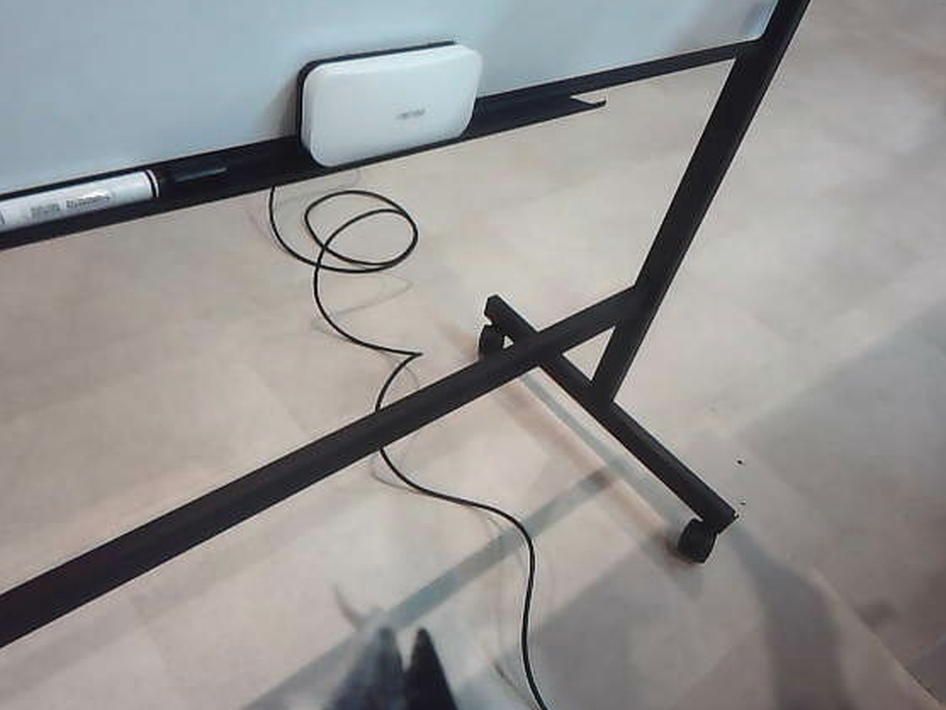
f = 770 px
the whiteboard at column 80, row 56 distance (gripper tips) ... 37 cm
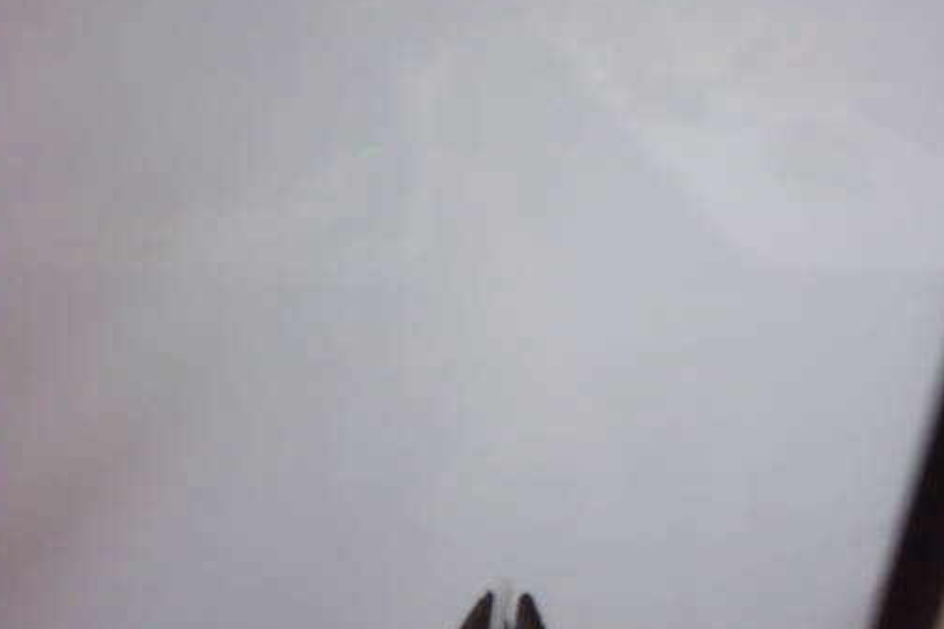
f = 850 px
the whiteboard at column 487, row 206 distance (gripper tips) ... 29 cm
